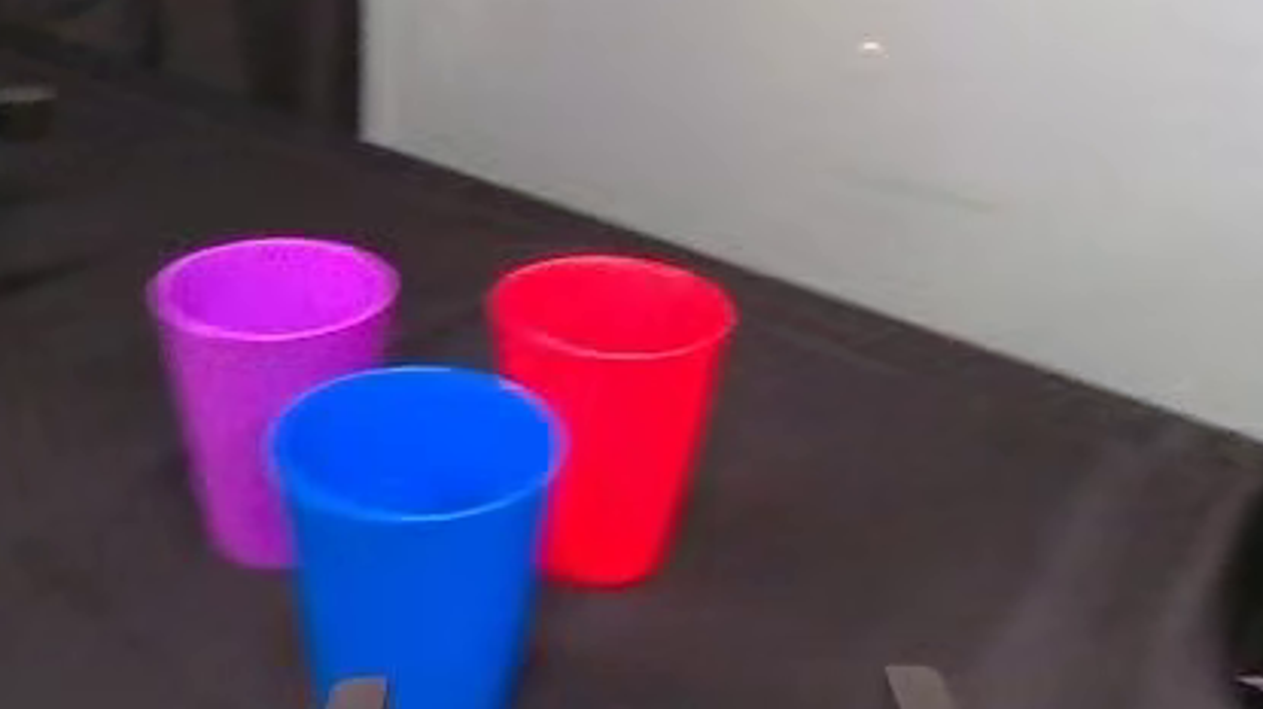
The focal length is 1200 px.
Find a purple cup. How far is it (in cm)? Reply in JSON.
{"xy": [232, 348], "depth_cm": 30.3}
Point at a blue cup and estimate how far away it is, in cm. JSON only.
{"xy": [415, 470], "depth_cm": 30.3}
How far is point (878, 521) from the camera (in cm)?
39.0
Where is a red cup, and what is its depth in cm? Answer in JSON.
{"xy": [652, 311], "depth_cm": 36.1}
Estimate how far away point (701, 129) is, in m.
0.893
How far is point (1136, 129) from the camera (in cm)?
71.1
